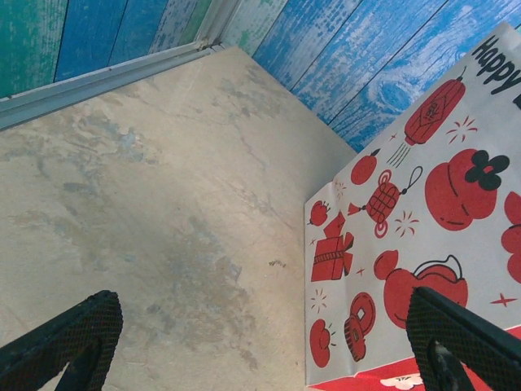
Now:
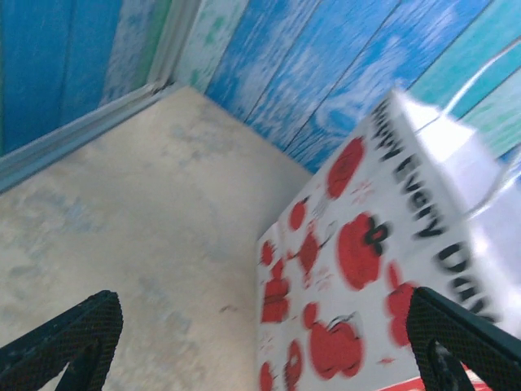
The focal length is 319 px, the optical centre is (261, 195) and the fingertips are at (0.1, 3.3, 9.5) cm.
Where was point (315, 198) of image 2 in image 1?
[390, 148]
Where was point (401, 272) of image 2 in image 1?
out of view
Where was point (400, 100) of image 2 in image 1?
[516, 33]
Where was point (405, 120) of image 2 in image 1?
out of view
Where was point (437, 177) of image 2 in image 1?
out of view
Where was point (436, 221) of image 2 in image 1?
out of view
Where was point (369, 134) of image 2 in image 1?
[472, 72]
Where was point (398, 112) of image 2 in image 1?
[515, 44]
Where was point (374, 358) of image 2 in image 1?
[488, 299]
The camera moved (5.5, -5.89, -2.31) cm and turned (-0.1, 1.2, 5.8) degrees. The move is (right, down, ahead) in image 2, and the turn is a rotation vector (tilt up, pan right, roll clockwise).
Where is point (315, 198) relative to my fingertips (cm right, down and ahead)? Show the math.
Match in image 1: (390, 148)
Lens distortion: small
Without the rotation = (390, 148) rotated by (0.1, -1.2, -5.8) degrees = (377, 135)
Parallax in y = 135 − 198 = -63 px
Pixels from centre = 135 − 195 = -60 px
Depth = (focal length × move down − pixels from centre × move ahead) ÷ parallax = (319 × (-5.89) − (-60) × (-2.31)) ÷ (-63) = (-1878.91 − 138.6) ÷ (-63) = -2017.51 ÷ (-63) = 32.0 cm
Right of the camera = (x − centre x) × depth ÷ focal length = (315 − 261) × 32.0 ÷ 319 = 5.4 cm
Down from the camera = (y − centre y) × depth ÷ focal length = (198 − 195) × 32.0 ÷ 319 = 0.3 cm
From the fingertips = (right, down, depth) − fingertips = (5.4, 0.3, 32.0) − (0.1, 3.3, 9.5) = (5.3, -3.0, 22.5) cm
Between the fingers? no
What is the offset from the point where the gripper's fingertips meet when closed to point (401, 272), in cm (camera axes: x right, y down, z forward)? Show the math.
Match in image 1: out of view, so can't triangulate
Estimated depth ≈ 19.8 cm
Right of the camera = (x − centre x) × depth ÷ focal length = (401 − 261) × 19.8 ÷ 319 = 8.7 cm
Down from the camera = (y − centre y) × depth ÷ focal length = (272 − 195) × 19.8 ÷ 319 = 4.8 cm
From the fingertips = (right, down, depth) − fingertips = (8.7, 4.8, 19.8) − (0.1, 3.3, 9.5) = (8.6, 1.5, 10.3) cm
Between the fingers? no
